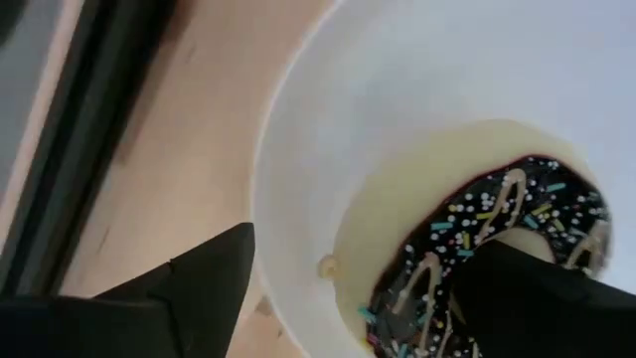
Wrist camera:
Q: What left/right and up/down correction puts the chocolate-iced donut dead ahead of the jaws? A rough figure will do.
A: Right by 50 millimetres / up by 21 millimetres
